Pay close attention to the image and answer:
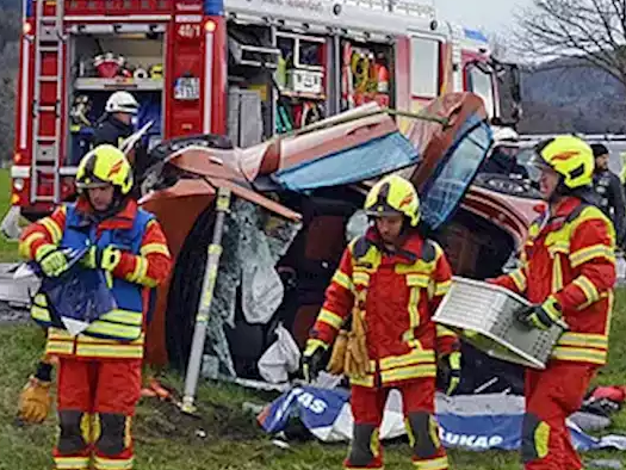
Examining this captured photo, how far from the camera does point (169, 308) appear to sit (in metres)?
10.9

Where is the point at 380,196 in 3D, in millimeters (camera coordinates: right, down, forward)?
(312, -178, 7313)

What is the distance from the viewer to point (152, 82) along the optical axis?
47.2ft

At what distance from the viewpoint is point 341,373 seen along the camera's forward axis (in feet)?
24.9

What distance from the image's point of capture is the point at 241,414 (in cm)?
1028

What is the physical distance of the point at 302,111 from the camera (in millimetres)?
15301

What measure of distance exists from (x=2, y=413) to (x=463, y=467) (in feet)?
8.92

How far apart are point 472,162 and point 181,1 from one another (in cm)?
397

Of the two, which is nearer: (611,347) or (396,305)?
(396,305)

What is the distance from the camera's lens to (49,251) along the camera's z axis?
749cm

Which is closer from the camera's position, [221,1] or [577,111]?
[221,1]

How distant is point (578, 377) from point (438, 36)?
1029 cm

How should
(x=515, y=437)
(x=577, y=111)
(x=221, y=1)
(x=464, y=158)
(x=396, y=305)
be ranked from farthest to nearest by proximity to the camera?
1. (x=577, y=111)
2. (x=221, y=1)
3. (x=464, y=158)
4. (x=515, y=437)
5. (x=396, y=305)

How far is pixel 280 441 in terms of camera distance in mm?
9639

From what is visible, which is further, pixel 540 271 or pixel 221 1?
pixel 221 1

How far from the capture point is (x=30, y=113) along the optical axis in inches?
578

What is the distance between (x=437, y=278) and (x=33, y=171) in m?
7.74

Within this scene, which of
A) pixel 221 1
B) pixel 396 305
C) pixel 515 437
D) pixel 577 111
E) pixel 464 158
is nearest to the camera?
pixel 396 305

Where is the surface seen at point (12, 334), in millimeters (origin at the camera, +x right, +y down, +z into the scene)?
(-2119, 702, 11165)

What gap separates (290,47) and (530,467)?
336 inches

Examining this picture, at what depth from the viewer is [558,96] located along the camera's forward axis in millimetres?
55602

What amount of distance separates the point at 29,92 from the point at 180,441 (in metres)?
6.11

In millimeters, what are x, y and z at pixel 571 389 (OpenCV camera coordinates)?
(1185, 707, 7320)
